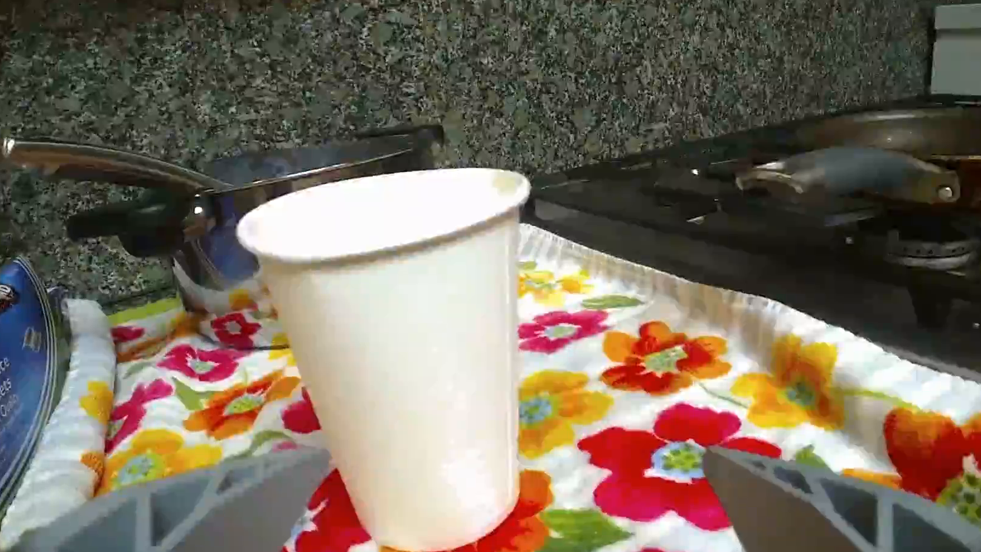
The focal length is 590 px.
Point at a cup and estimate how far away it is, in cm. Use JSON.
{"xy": [388, 271], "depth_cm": 13.6}
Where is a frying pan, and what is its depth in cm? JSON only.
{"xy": [937, 141], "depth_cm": 45.0}
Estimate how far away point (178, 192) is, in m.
0.299
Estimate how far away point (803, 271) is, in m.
0.326
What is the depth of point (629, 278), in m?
0.367
